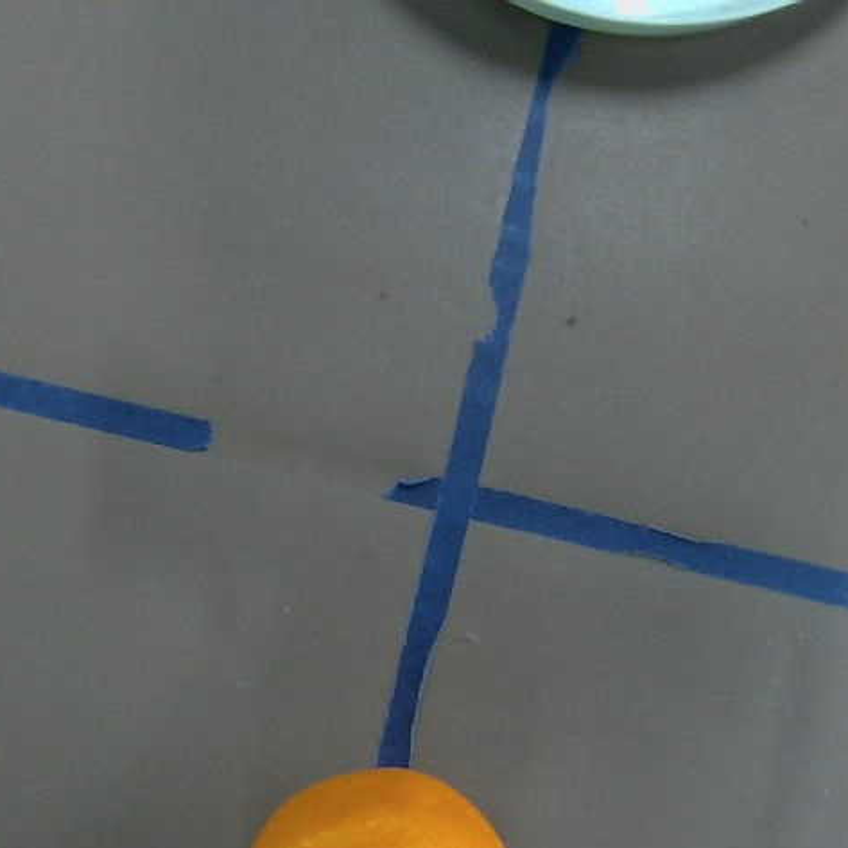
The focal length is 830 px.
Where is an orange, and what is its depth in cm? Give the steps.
Position in the image: (382, 814)
Edge pixels: (273, 813), (481, 813)
Size in the image = 481 - 273 = 208 px
Physical size ≈ 5.2 cm
Distance from the camera = focal length · physical size / size in the image = 830 · 5.2 / 208 = 20.8 cm
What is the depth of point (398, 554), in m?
0.23
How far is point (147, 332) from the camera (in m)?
0.24
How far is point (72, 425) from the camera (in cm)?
23.9
